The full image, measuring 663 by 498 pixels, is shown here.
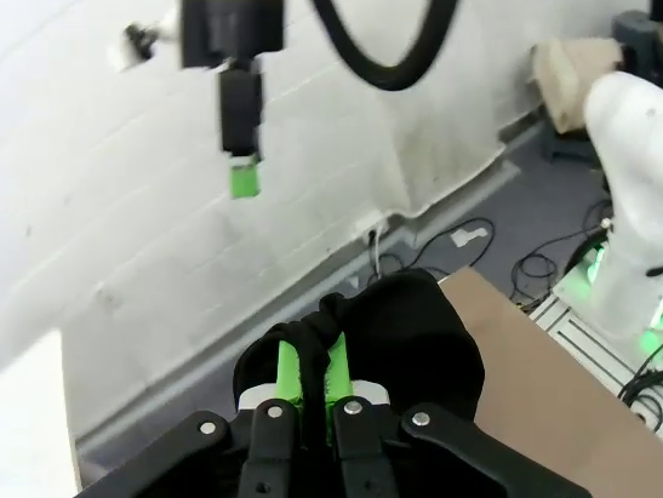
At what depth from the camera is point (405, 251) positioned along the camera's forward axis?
6.148 feet

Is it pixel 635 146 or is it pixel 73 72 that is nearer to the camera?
pixel 635 146

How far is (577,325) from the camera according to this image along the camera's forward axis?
0.653 m

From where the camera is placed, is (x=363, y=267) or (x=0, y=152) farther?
(x=363, y=267)

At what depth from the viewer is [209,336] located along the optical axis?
5.887ft

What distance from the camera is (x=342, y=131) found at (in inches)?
61.73

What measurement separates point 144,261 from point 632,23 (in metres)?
2.625

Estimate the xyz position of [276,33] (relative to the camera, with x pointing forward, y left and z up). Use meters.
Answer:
(0.320, 0.044, 0.172)

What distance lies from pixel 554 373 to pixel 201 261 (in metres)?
1.338

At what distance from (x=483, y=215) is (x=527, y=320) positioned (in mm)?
1386

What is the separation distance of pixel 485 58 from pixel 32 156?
1711 millimetres

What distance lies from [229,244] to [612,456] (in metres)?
1.424

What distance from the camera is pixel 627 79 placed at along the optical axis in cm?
41.8

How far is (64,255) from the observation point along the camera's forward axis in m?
1.299

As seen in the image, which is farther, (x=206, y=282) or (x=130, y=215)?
(x=206, y=282)

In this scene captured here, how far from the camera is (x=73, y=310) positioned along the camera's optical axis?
55.72 inches

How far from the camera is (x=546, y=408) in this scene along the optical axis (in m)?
0.465

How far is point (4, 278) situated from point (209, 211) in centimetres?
78.8

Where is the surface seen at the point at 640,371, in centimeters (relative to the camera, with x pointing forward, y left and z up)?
(54.8, -48.1, -19.6)

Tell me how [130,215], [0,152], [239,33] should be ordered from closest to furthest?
[239,33] → [0,152] → [130,215]

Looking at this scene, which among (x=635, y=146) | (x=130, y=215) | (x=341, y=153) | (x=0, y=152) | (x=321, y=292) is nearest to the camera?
(x=635, y=146)

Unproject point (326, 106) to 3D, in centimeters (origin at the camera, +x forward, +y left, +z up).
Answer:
(147.8, 1.8, 49.8)

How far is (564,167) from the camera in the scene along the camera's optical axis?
1854 mm
